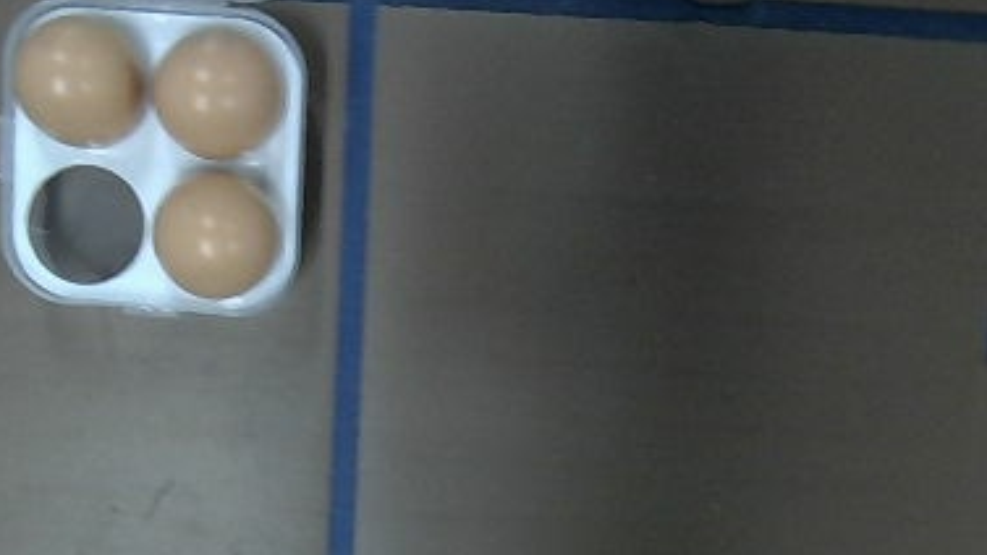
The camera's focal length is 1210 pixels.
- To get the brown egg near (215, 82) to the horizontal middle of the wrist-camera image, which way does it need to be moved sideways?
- Right
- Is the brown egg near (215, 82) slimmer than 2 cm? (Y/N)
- N
